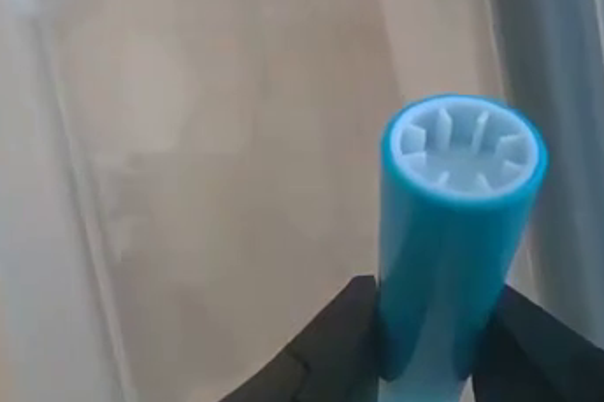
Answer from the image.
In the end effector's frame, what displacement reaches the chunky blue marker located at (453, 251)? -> 0.0 centimetres right, 2.5 centimetres up, 3.1 centimetres back.
